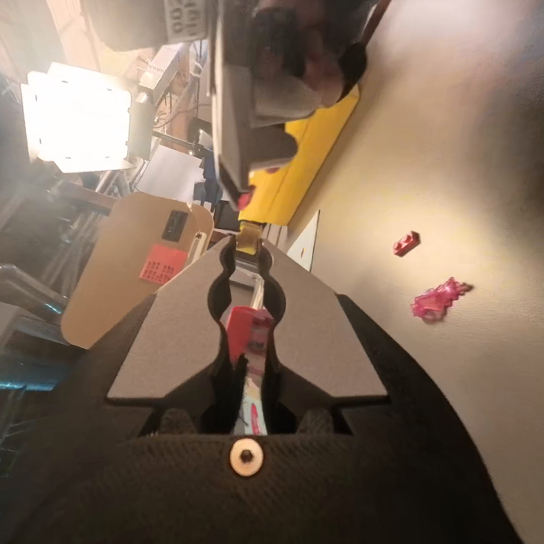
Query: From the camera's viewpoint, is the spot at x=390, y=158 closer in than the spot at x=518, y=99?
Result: no
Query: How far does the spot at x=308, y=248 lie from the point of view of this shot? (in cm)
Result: 37.8cm
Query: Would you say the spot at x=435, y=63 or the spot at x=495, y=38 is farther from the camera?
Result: the spot at x=435, y=63
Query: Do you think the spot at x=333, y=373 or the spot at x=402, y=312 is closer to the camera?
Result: the spot at x=333, y=373
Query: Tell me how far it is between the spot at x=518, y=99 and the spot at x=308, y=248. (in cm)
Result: 25.5cm
